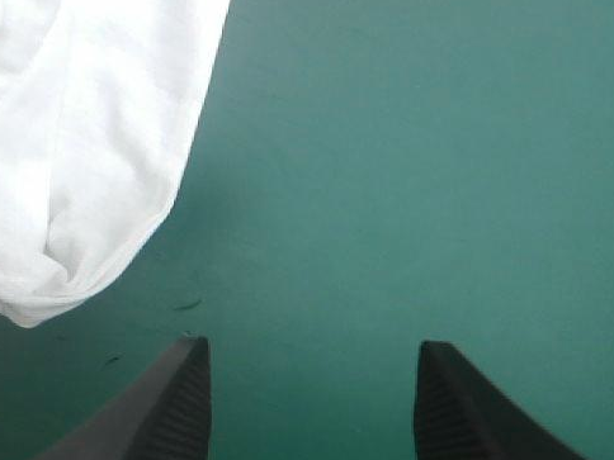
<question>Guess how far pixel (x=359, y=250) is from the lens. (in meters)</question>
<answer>0.245</answer>
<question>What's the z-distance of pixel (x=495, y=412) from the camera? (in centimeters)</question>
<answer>9.2</answer>
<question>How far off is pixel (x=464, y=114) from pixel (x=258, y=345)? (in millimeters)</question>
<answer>122</answer>
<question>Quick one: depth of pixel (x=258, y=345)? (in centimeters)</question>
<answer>24.0</answer>
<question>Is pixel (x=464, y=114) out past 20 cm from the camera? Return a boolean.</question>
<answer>True</answer>
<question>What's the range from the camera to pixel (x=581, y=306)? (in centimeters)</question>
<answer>28.4</answer>
